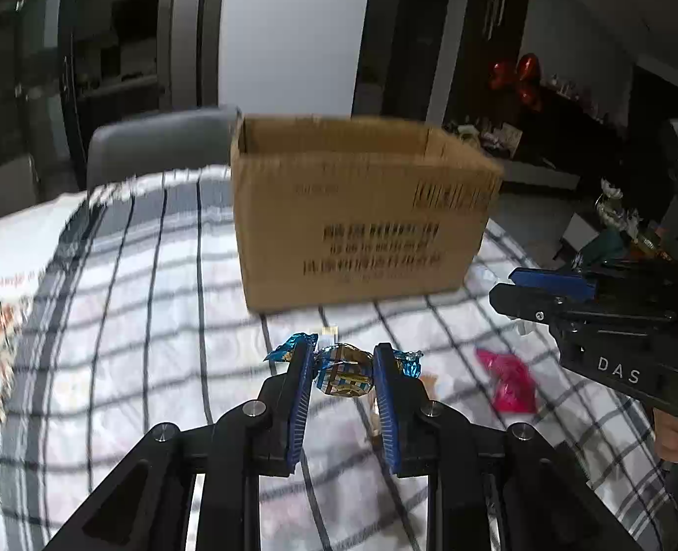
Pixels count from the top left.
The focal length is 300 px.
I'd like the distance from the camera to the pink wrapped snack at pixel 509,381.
Roughly 0.223 m
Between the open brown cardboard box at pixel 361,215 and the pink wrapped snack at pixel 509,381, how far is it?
Roughly 0.191 m
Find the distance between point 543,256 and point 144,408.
Roughly 2.251 m
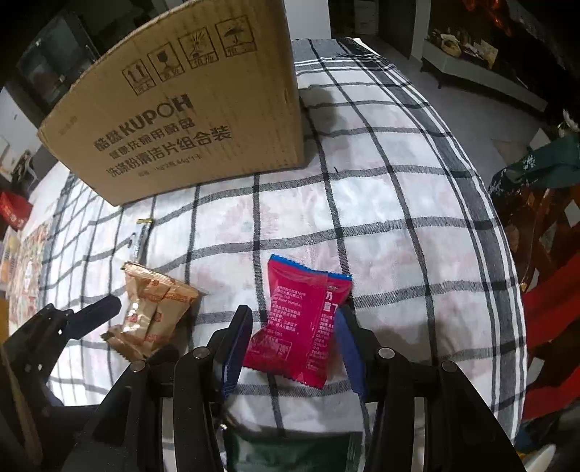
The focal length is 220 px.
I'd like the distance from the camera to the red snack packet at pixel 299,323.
Roughly 0.121 m
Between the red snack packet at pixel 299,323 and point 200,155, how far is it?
Roughly 0.144 m
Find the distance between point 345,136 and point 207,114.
Roughly 0.132 m
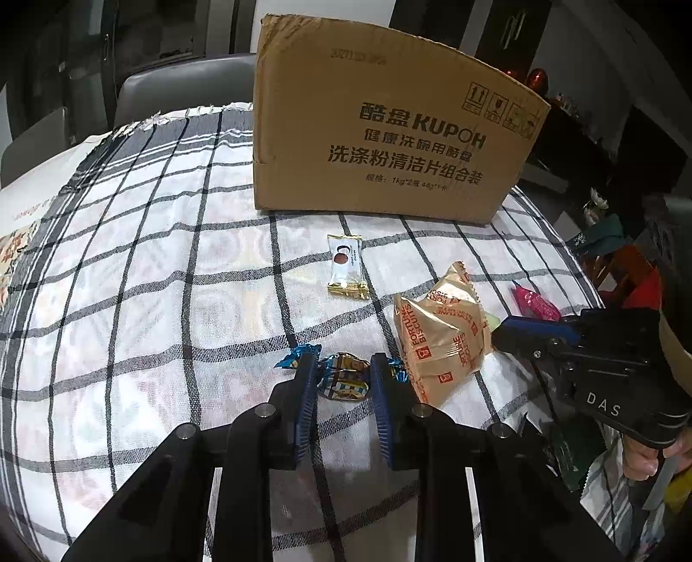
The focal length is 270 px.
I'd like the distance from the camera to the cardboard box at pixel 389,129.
Roughly 0.153 m
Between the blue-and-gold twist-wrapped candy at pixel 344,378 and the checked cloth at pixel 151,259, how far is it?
Roughly 0.160 m
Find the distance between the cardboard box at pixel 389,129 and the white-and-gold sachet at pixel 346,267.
Roughly 0.100 m
